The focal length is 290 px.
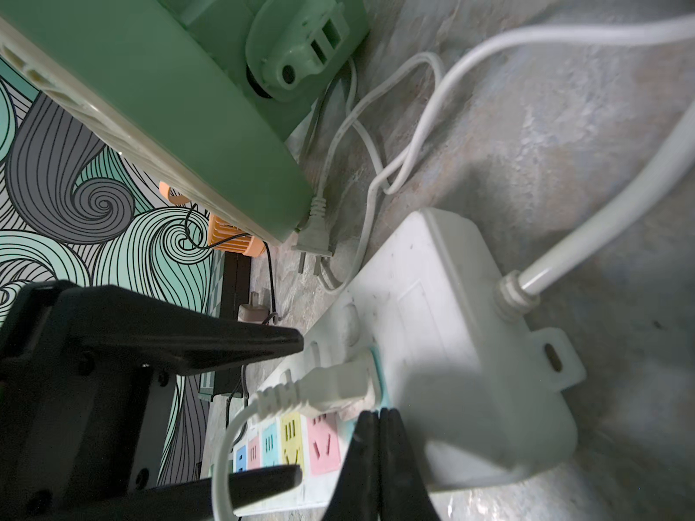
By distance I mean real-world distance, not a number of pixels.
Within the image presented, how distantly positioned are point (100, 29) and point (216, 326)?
0.122m

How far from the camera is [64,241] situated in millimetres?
594

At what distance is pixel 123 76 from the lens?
128mm

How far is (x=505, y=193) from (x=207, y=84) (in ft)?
0.465

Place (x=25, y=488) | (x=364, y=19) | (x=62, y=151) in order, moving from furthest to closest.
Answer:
(x=62, y=151), (x=364, y=19), (x=25, y=488)

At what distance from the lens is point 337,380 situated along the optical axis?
112 millimetres

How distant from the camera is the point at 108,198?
2.051ft

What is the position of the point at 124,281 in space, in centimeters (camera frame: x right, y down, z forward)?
(-45.1, 3.9, 64.0)

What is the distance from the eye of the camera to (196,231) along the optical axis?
701 millimetres

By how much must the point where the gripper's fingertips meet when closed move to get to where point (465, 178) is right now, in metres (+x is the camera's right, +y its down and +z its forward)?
(0.043, -0.083, 0.028)

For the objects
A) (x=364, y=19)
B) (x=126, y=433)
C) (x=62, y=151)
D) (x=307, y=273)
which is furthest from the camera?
(x=62, y=151)

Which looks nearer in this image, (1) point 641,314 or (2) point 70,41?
(1) point 641,314

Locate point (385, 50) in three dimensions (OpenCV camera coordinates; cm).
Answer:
(2.7, -13.4, 19.6)

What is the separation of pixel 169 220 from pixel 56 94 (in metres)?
0.572

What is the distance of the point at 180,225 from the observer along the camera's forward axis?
2.251 feet

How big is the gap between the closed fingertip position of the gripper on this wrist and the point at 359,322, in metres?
0.040

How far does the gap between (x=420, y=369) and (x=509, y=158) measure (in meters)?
0.080

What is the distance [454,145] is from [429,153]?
1.6cm

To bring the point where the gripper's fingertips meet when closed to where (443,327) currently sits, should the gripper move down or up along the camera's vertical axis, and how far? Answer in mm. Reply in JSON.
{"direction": "up", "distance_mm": 31}

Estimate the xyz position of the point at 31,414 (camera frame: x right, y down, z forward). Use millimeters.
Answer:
(-106, 49, 110)

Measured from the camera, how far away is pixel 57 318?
12.4 centimetres

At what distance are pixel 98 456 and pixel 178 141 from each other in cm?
12.8

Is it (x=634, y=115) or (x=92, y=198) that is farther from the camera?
(x=92, y=198)

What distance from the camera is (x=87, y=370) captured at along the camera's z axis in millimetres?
130

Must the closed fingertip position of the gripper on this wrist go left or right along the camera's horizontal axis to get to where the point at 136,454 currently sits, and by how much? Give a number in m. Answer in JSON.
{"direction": "left", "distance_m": 0.104}

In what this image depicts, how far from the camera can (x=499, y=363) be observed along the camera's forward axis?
3.01 inches
